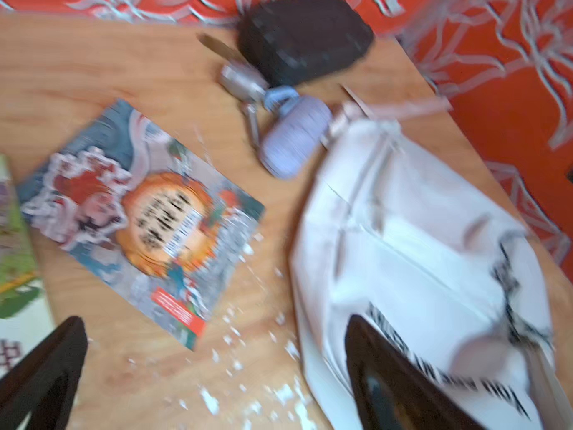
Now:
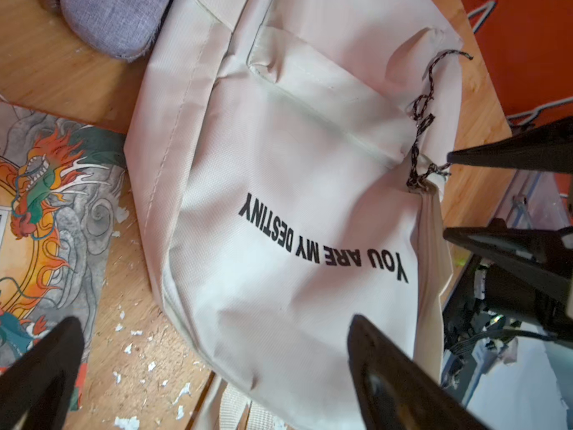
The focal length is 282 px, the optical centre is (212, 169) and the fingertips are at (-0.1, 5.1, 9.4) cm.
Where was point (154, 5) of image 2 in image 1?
[300, 155]
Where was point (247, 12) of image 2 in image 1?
[356, 194]
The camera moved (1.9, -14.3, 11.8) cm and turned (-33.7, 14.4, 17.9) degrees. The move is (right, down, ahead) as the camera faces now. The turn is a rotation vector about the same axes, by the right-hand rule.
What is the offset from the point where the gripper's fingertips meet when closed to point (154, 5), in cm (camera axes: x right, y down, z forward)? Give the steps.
In image 1: (300, 155)
Lens distortion: small, but non-square pixels can throw off triangulation
Estimated depth ~ 19.0 cm
Right of the camera ~ -4.0 cm
Down from the camera ~ -10.4 cm
From the fingertips = (right, down, depth) - fingertips = (-4.0, -10.4, 19.0) - (-0.1, 5.1, 9.4) = (-3.9, -15.5, 9.6) cm
Would the fingertips close on that exact spot? no
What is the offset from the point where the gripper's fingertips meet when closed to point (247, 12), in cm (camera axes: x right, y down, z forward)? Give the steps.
In image 1: (356, 194)
Lens distortion: small, but non-square pixels can throw off triangulation
Estimated depth ~ 22.1 cm
Right of the camera ~ 2.7 cm
Down from the camera ~ -11.5 cm
From the fingertips = (right, down, depth) - fingertips = (2.7, -11.5, 22.1) - (-0.1, 5.1, 9.4) = (2.8, -16.6, 12.7) cm
Would the fingertips close on that exact spot? no
